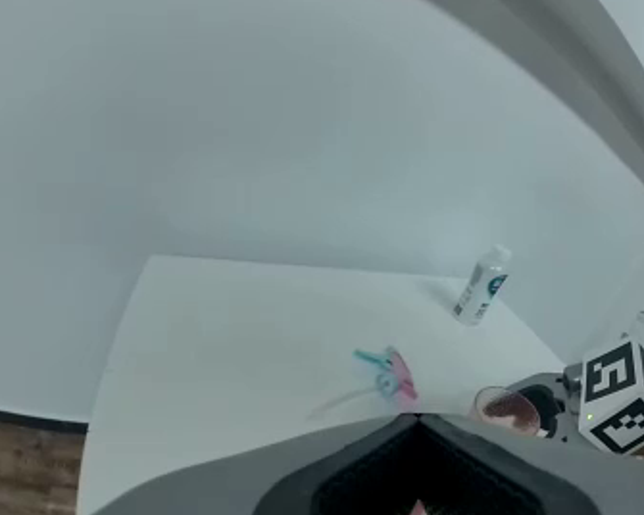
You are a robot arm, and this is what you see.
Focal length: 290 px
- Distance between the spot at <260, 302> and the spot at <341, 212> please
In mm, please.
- 251 mm
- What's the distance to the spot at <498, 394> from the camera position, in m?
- 0.270 m
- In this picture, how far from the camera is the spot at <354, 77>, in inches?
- 19.1 in
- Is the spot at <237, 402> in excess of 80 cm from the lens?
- no
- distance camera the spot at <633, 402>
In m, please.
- 0.118 m
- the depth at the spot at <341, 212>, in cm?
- 61.0 cm
